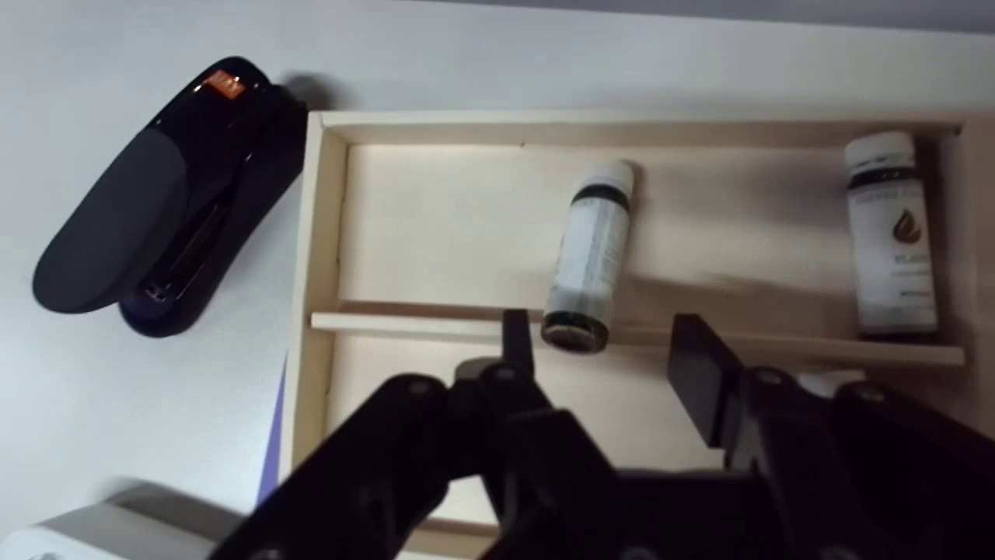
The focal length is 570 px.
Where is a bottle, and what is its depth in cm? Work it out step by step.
Location: (592, 246)
Opposite edges: (560, 249), (621, 261)
Size in the image = sqrt((621 - 560)^2 + (261 - 249)^2) = 62 px
True size ≈ 2.4 cm
Depth = focal length * true size / size in the image = 570 * 2.4 / 62 = 22.1 cm
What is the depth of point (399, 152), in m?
0.26
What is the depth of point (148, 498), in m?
0.27
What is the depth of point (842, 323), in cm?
22.8
